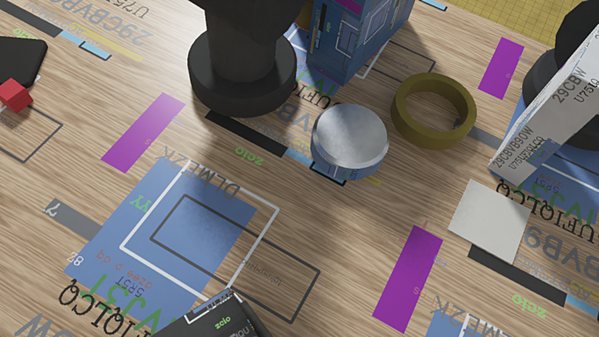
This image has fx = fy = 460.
The distance between the lens and the cube at 15,95 is 502 mm.
The distance between the lens and the can at 349,141 is 494 mm.
Depth comparison of the tile at 490,220 and the surface at 267,330: the farther is the tile at 490,220.
